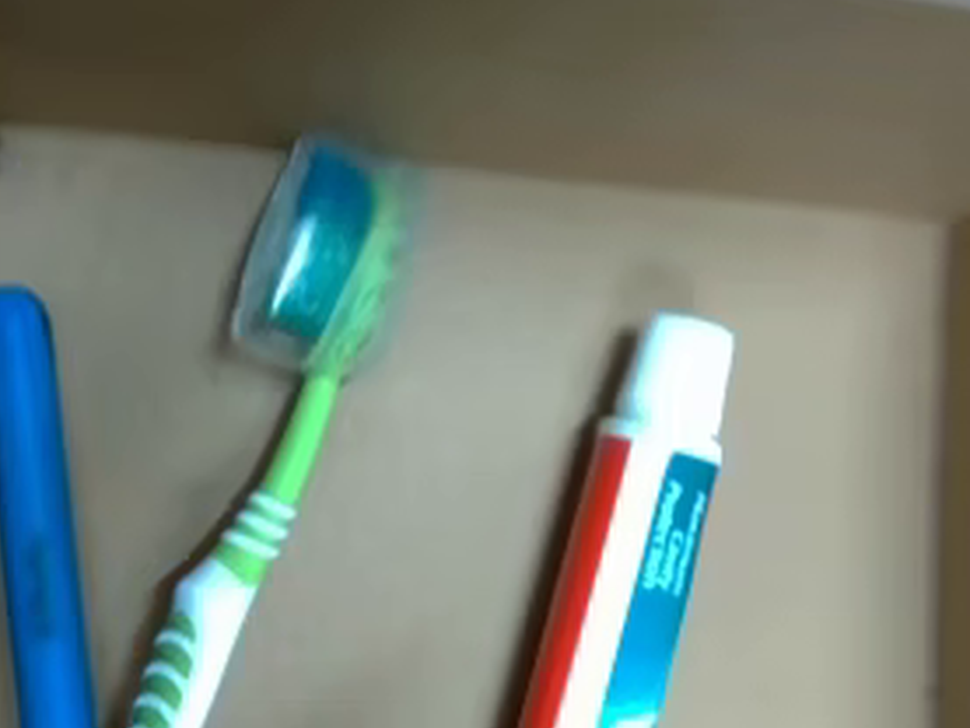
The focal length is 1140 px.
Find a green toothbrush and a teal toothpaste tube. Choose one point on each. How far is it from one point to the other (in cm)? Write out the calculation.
Green toothbrush: pixel (323, 253), depth ~ 17.5 cm
Teal toothpaste tube: pixel (646, 502), depth ~ 18.7 cm
Difference in the image plane ~ 6.4 cm
Depth difference = 18.7 - 17.5 = 1.2 cm
Straight-line distance = sqrt(difference in the image plane**2 + depth difference**2) = sqrt(6.4**2 + 1.2**2) = 6.5 cm
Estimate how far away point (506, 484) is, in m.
0.204
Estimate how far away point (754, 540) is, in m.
0.217
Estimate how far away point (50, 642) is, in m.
0.170
